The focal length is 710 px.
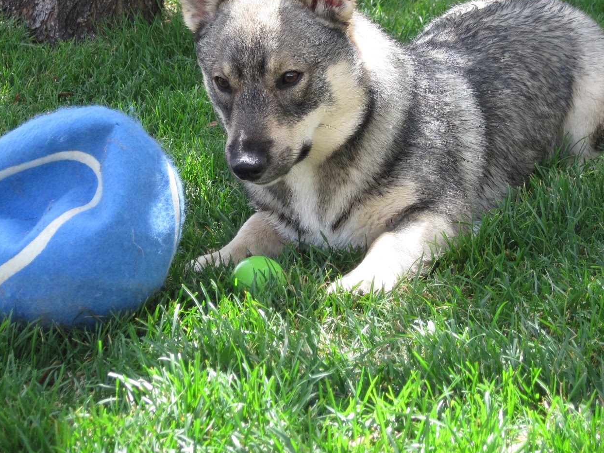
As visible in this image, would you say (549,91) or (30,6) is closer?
(549,91)

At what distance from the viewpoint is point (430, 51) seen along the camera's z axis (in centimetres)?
367

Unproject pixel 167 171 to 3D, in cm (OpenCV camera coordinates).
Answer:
(-50, -20, 259)

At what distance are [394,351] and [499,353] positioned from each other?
0.33 m

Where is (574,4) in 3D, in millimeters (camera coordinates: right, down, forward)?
(2170, -1771, 5614)

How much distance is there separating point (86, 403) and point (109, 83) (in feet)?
9.95

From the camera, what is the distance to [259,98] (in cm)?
280

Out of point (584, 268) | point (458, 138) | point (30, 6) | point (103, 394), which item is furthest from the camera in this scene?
point (30, 6)

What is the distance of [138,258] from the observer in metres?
2.35

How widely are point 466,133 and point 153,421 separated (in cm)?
212

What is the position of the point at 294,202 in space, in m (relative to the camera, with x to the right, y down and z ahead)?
(-0.03, -0.11, 3.20)

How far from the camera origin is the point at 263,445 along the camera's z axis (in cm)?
187

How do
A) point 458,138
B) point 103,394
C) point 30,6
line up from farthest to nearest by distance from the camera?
point 30,6
point 458,138
point 103,394

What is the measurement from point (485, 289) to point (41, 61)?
3.53 meters

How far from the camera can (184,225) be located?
327cm

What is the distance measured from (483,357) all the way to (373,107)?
1265 millimetres

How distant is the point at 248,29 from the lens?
2885 millimetres

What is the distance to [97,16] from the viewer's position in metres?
5.00

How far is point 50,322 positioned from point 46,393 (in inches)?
12.5

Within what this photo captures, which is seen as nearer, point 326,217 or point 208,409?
point 208,409

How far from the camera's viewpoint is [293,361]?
2.19 meters

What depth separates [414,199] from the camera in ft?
9.97

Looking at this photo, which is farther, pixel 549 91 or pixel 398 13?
pixel 398 13
